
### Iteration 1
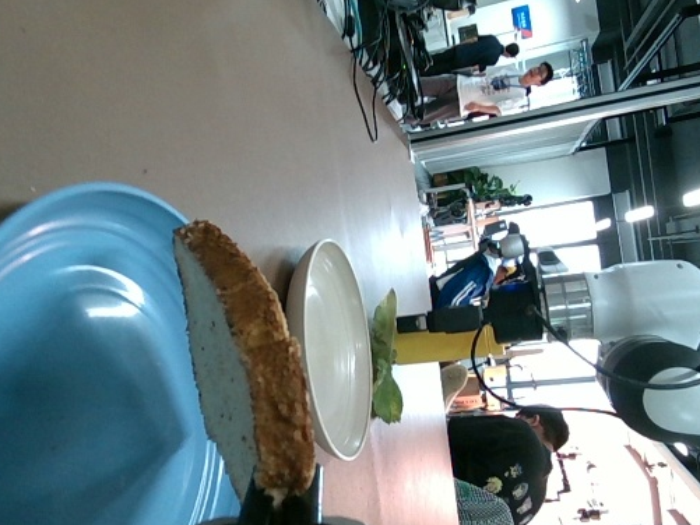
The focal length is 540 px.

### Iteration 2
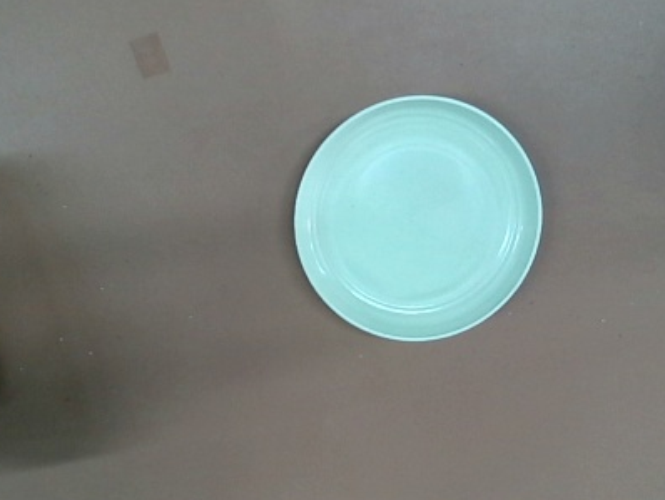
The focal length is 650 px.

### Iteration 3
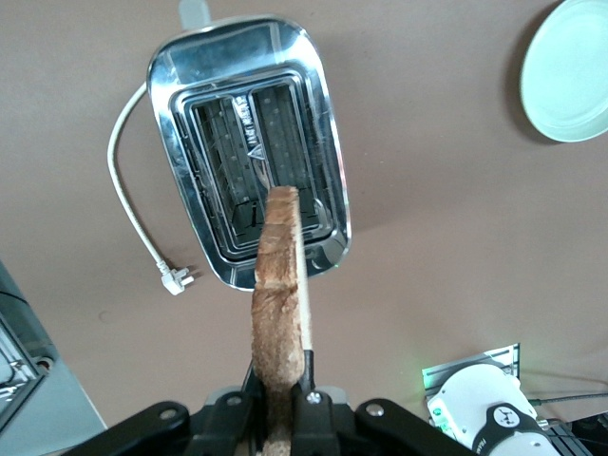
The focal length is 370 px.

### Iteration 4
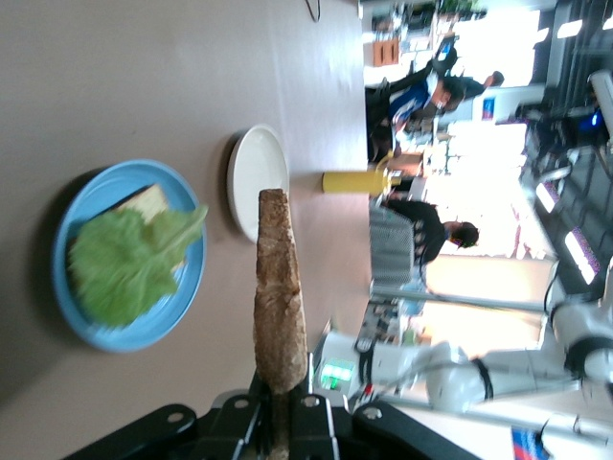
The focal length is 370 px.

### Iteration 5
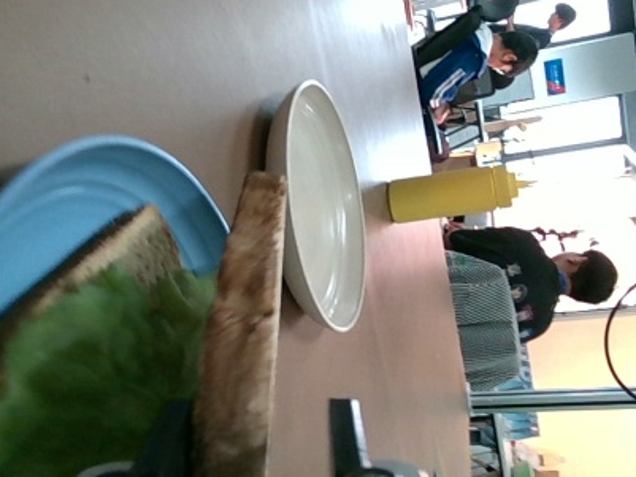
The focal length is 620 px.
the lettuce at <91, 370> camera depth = 18.5 centimeters
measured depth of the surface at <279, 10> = 51.0 centimeters
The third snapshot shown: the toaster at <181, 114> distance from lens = 31.2 centimeters
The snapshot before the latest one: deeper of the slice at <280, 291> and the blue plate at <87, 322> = the blue plate
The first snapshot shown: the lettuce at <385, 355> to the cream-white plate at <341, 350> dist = 16.6 centimeters
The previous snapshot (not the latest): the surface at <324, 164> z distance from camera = 102.0 centimeters
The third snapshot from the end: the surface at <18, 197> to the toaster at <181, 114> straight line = 33.8 centimeters
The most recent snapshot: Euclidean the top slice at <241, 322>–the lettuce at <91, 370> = 6.4 centimeters
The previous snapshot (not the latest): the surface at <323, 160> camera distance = 101.0 centimeters
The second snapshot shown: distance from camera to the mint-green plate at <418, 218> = 53.4 centimeters
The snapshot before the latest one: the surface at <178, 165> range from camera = 47.2 centimeters
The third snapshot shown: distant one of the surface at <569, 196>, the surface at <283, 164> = the surface at <569, 196>
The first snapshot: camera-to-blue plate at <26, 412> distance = 17.1 centimeters
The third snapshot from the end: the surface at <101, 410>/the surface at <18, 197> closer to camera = the surface at <18, 197>
